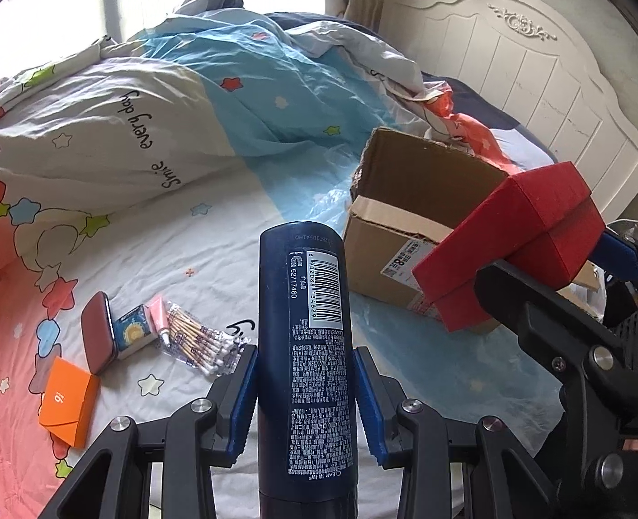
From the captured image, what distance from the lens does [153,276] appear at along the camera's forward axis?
34.1 centimetres

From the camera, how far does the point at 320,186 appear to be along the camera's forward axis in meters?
0.480

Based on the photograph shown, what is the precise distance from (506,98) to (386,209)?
1.208m

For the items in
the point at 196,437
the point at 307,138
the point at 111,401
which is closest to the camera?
the point at 196,437

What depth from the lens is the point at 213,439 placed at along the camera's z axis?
64mm

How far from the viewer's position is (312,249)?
11.6 centimetres

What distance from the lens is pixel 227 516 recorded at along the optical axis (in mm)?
182

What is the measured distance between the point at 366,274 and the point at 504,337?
246mm

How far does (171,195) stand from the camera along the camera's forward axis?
437mm

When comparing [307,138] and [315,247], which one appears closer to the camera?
[315,247]

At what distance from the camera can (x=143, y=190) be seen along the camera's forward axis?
393mm

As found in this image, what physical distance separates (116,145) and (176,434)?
44.3 centimetres

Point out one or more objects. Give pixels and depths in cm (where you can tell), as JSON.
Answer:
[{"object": "orange box", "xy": [67, 400]}, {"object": "bed", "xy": [208, 254], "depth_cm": 37.4}, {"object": "bottle", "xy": [305, 358], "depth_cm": 9.6}, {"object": "case", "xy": [98, 333], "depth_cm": 25.3}]

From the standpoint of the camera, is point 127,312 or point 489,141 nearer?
point 127,312

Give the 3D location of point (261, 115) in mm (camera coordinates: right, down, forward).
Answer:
(-97, -253, 434)

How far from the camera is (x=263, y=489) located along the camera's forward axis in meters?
0.078

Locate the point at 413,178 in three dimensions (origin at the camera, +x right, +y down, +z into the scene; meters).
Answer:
(0.139, -0.121, 0.382)

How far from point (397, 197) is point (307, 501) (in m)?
0.414
